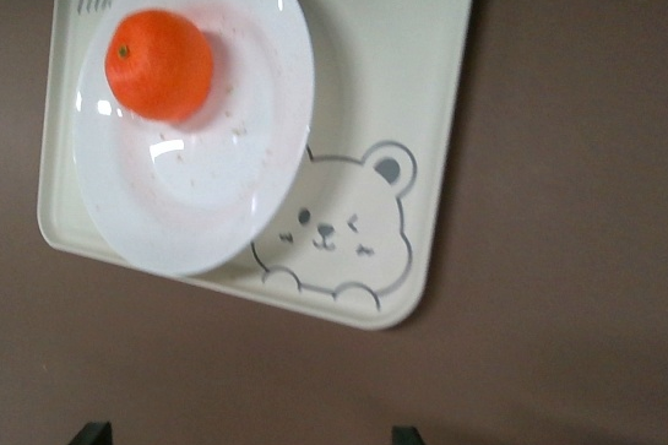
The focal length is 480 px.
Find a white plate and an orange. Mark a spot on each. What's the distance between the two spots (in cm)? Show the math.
White plate: at (179, 195), depth ≈ 37.4 cm
Orange: at (157, 59), depth ≈ 30.8 cm
Difference in the image plane ≈ 7.9 cm
Depth difference = 37.4 - 30.8 = 6.6 cm
Straight-line distance = sqrt(difference in the image plane^2 + depth difference^2) = sqrt(7.9^2 + 6.6^2) = 10.3 cm
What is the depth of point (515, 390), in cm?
25.5
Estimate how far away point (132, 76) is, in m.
0.313
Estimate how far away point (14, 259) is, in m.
0.507
